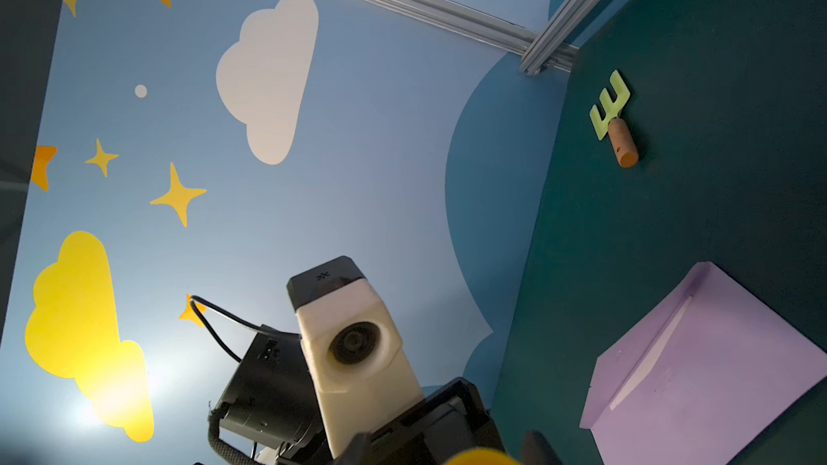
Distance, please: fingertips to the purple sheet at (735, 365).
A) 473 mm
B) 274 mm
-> B)
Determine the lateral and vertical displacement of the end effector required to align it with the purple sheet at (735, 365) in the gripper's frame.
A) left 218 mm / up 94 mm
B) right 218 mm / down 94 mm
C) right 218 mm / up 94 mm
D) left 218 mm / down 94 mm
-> B)
